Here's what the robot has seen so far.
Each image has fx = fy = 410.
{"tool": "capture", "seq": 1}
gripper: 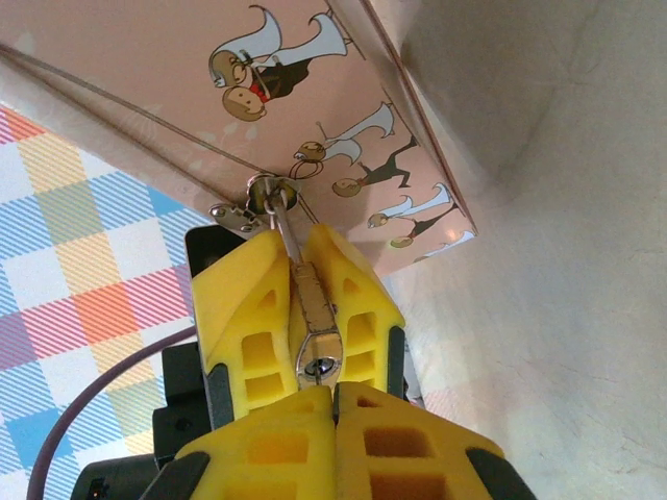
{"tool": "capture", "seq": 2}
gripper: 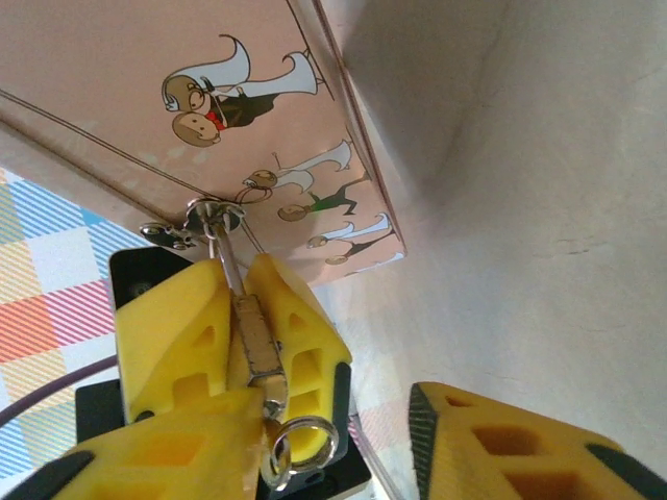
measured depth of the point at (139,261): 18.5 cm
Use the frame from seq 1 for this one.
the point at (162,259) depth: 68.3 cm
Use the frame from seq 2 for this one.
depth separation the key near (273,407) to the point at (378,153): 18.7 cm
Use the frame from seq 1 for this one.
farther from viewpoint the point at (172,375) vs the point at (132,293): the point at (132,293)
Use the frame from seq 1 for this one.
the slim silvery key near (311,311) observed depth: 10.5 cm
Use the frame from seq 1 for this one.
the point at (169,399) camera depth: 15.8 cm
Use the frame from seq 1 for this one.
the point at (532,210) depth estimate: 19.9 cm
